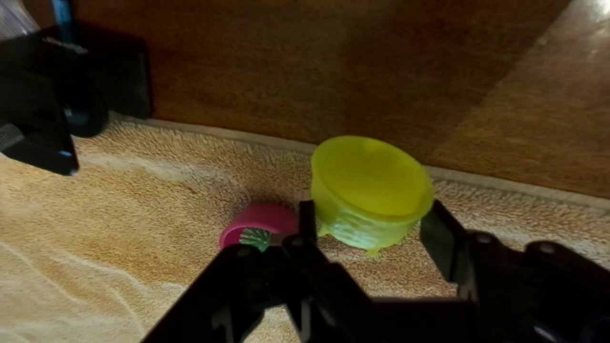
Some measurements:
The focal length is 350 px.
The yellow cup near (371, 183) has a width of 5 cm.
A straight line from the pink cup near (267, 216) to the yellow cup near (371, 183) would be 11 cm long.
